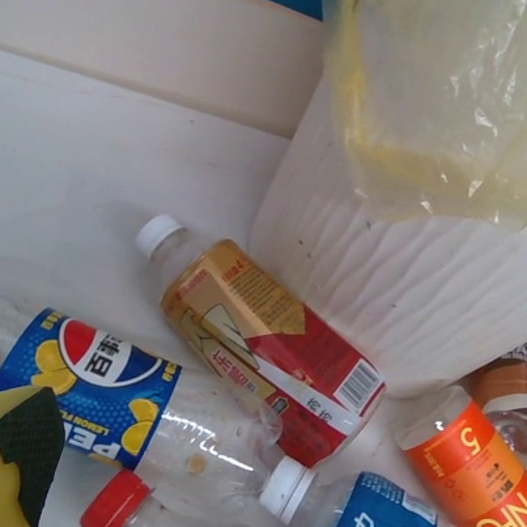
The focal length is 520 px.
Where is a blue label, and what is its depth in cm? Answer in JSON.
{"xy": [113, 390], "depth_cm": 24.3}
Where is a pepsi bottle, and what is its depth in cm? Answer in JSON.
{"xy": [156, 417], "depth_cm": 24.5}
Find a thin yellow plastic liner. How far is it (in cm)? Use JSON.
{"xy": [525, 58], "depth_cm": 18.5}
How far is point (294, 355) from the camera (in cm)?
29.4
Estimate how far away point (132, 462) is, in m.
0.24
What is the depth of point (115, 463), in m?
0.25
